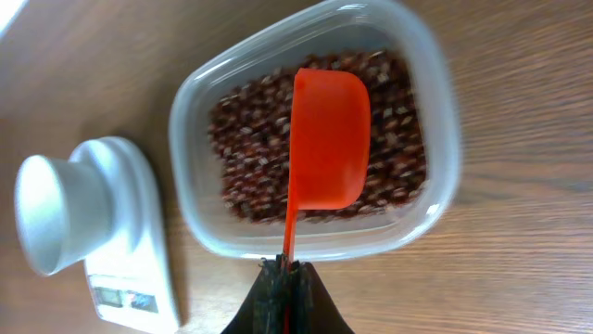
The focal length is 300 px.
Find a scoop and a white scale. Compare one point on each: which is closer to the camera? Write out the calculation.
Scoop: pixel (330, 119), depth ~ 10.4 cm
White scale: pixel (126, 268), depth ~ 33.5 cm
Comparison: 10.4 < 33.5
Closer: scoop
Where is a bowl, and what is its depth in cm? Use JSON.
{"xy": [340, 24], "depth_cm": 14.2}
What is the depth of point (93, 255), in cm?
37.2
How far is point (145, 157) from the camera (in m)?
0.343
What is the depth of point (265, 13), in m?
0.245
